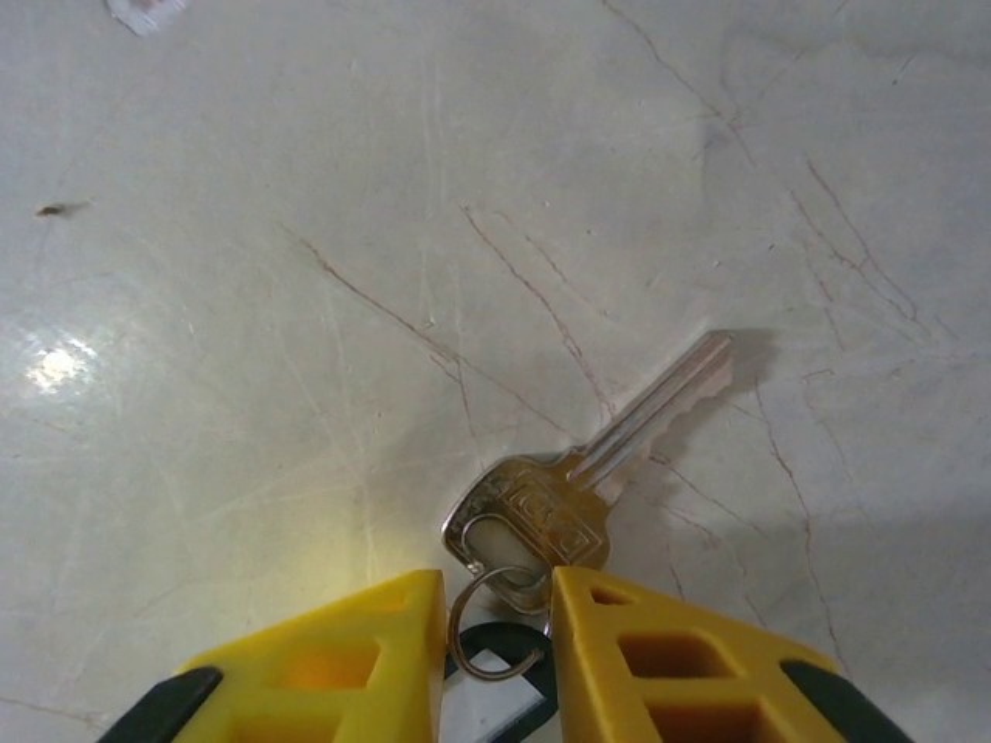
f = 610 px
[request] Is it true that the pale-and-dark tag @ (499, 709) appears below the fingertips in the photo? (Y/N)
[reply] Y.
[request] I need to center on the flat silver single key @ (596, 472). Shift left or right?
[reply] right
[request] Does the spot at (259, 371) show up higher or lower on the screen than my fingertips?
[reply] Higher.
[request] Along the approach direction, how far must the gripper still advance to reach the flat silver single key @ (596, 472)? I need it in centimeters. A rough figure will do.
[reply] 1
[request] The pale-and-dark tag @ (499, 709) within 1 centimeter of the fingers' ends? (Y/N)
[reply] N.
